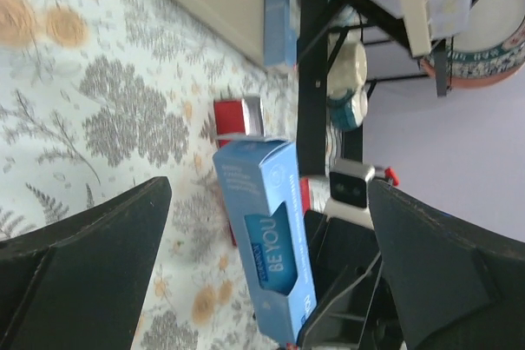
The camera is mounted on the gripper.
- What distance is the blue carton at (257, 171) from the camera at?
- About 184 millimetres.
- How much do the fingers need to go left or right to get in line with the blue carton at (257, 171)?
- 6 millimetres to the left.
